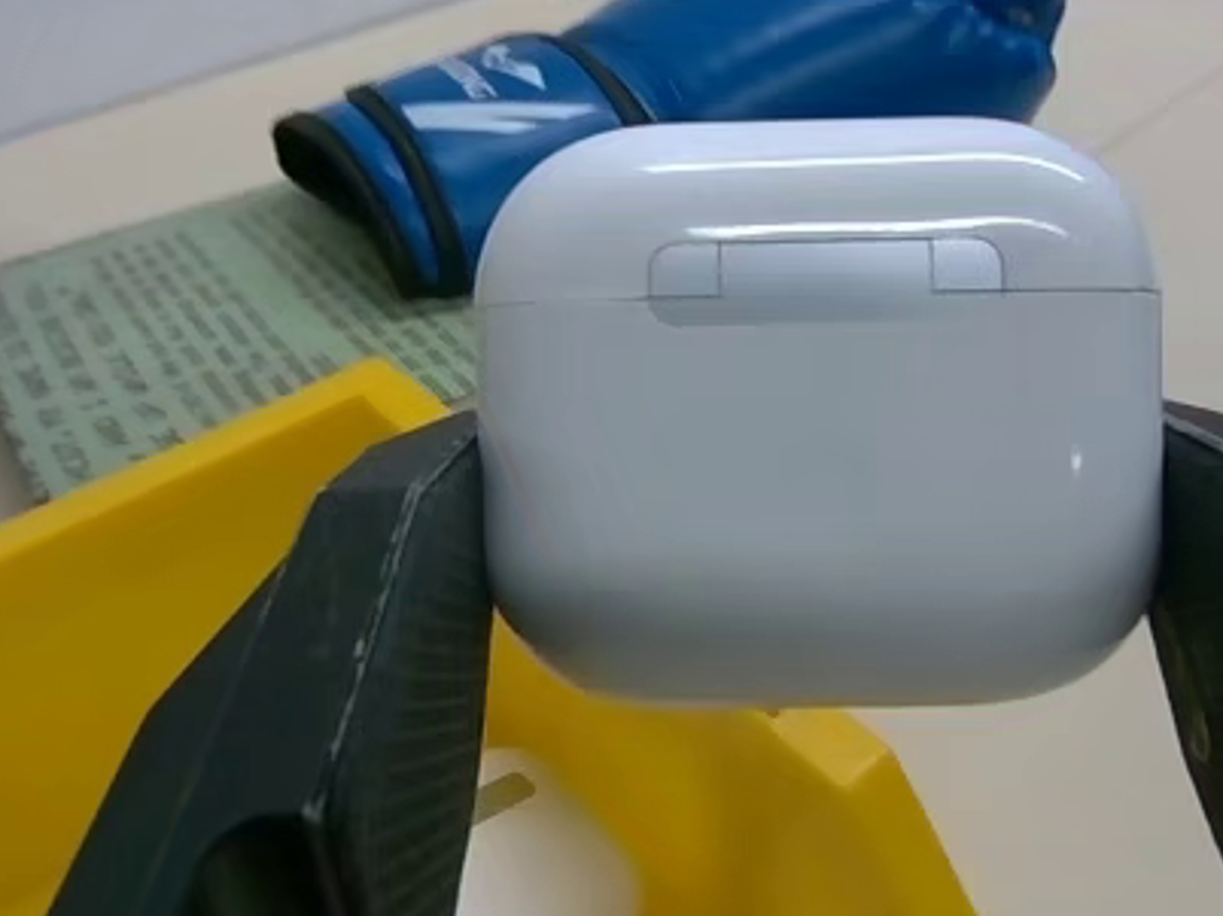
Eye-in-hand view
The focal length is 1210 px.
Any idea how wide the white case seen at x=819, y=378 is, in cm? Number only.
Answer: 5
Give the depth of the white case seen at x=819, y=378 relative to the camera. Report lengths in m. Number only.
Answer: 0.09
